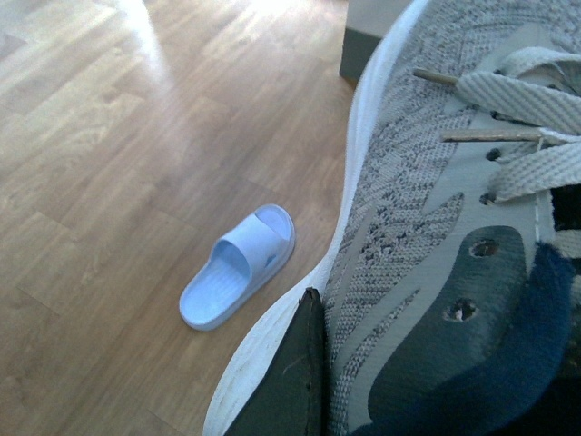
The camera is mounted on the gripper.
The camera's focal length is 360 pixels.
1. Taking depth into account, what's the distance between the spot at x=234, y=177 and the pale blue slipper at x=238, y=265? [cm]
19.8cm
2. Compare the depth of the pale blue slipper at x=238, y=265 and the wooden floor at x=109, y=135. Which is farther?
the wooden floor
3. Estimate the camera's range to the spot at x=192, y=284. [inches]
22.7in
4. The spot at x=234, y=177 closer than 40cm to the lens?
no
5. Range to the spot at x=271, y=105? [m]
0.810m
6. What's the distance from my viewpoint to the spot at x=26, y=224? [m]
0.670m
